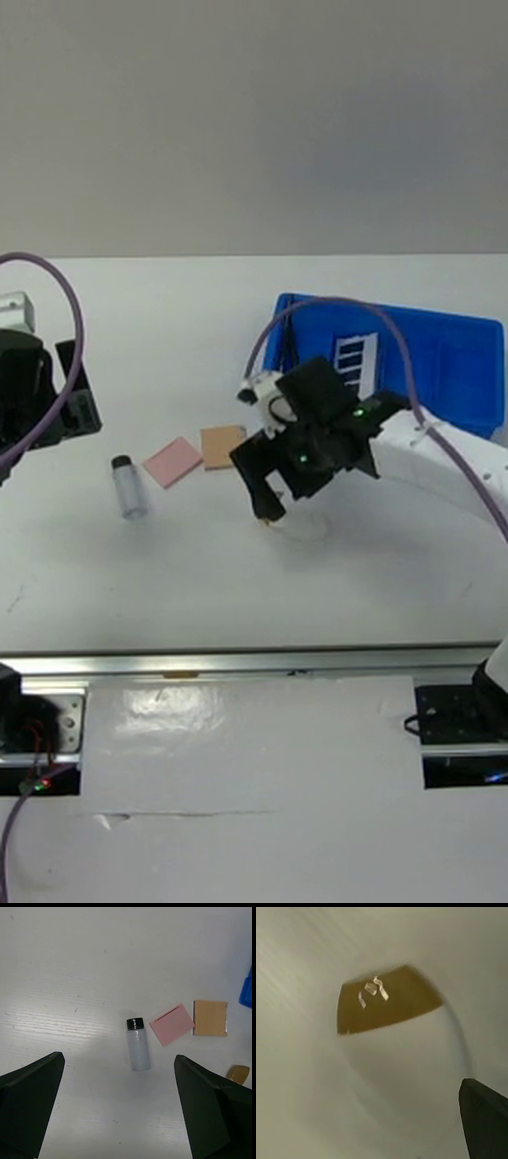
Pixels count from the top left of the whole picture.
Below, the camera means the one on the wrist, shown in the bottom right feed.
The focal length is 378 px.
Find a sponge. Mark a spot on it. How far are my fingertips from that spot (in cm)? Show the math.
Where the fingertips would meet: pixel (350, 1085), depth ≈ 14.9 cm
Sponge: pixel (385, 1002), depth ≈ 19.8 cm
Forward = object depth - fingertip depth = 19.8 - 14.9 = 4.9 cm
Right of the fingertips ≈ 1.7 cm
Down from the fingertips ≈ -3.7 cm
Total distance = √(forward² + right² + down²) = √(4.9² + 1.7² + (-3.7)²) = 6.4 cm
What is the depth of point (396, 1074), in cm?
21.5
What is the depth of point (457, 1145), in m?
0.223
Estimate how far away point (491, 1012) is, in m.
0.193
